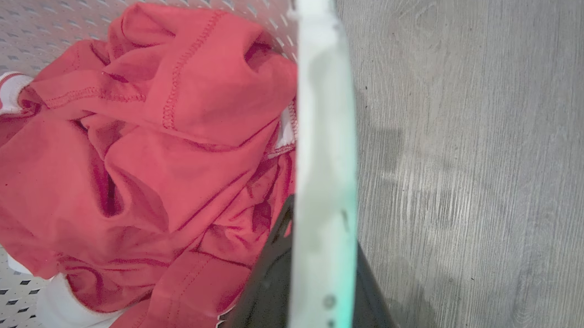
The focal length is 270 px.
From the lens, the garment @ (148, 140) is about 14 centimetres away.
The 3D distance between the point at (95, 306) and the garment @ (148, 140) comes to 11 centimetres.
The scene depth at the point at (189, 263) is 16 centimetres.
The estimated distance from the point at (129, 215) to the point at (572, 200) is 44 centimetres.
Of the pair the point at (129, 215) and the point at (572, 200), the one farther out is the point at (572, 200).
The z-distance from the camera to the point at (536, 279) is 31 centimetres.
The estimated depth of the point at (95, 306) from the camera is 17 centimetres.
The distance between the camera and the point at (170, 215) comes out to 15 centimetres.
